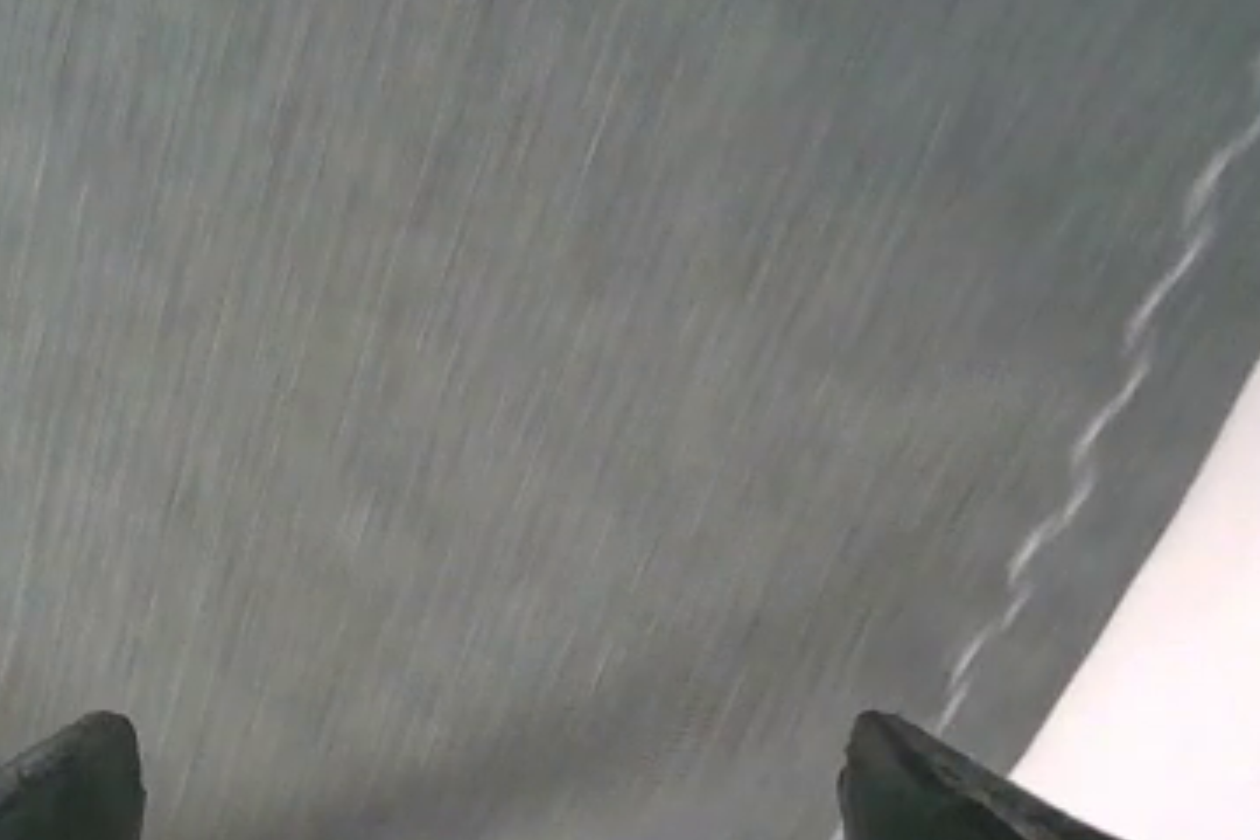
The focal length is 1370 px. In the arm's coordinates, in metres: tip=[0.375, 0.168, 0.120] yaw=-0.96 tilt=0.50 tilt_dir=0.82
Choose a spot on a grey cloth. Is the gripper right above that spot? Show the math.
Grey cloth: at (435, 278)
Where the gripper would land: (555, 439)
Error right in the image ≈ -0.022 m
Error up in the image ≈ 0.029 m
Image right, in the arm's axes = (cos(yaw), sin(yaw)) = (cos(-0.96), sin(-0.96)) = (0.574, -0.819)
Image up, in the arm's axes = (-sin(yaw), cos(yaw)) = (0.819, 0.574)
Move = error right × image right + error up × image up = -0.022 × (0.574, -0.819) + 0.029 × (0.819, 0.574) = (0.011, 0.035) m
New position = tip + move = (0.375, 0.168) + (0.011, 0.035) = (0.386, 0.203) m
Distance to move = √(0.011² + 0.035²) = 0.037 m
Lined up (within 0.02 m)? 0.037 ≥ 0.02, so no
